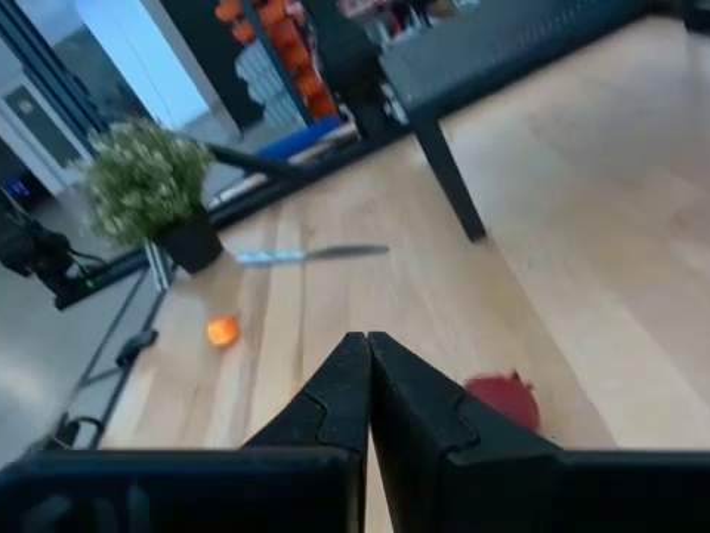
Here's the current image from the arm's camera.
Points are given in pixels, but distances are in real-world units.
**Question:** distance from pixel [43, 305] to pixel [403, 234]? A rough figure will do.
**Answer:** 160 in.

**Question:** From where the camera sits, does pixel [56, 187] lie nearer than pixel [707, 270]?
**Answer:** No.

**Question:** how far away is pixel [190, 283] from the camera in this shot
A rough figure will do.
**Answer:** 26 in.

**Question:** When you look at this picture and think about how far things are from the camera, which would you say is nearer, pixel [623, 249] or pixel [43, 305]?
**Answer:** Pixel [623, 249].

